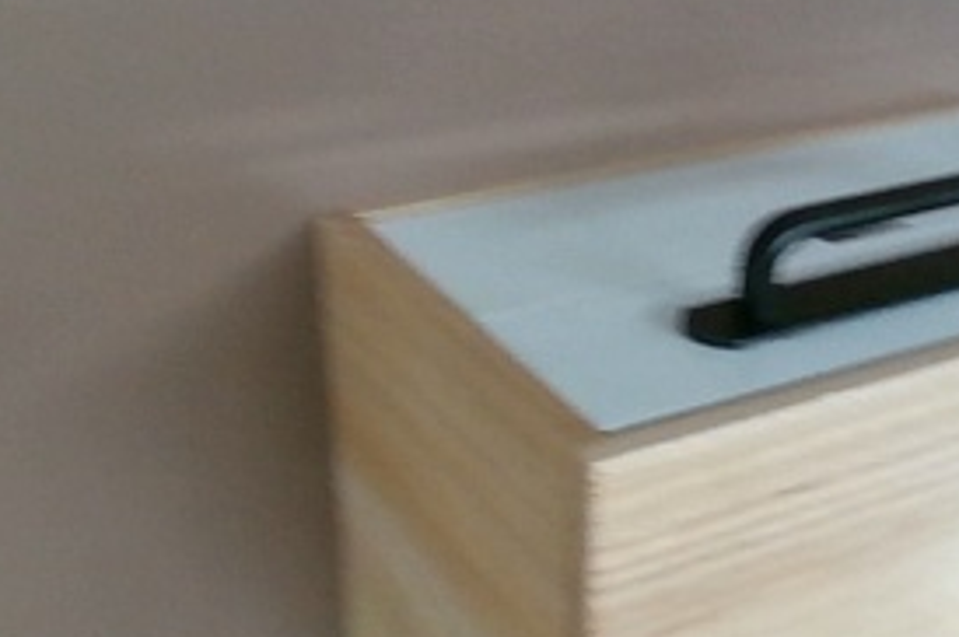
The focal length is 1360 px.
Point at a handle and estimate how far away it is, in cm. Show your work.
Pixel: (771, 309)
Edges: (900, 187), (928, 296)
Apparent span = √((928 − 900)² + (296 − 187)²) = 113 px
True span ≈ 3.8 cm
Distance from the camera = focal length × true span / apparent span = 1360 × 3.8 / 113 = 45.7 cm
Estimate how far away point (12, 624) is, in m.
0.509
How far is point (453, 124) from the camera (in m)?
0.523
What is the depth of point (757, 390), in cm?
38.3
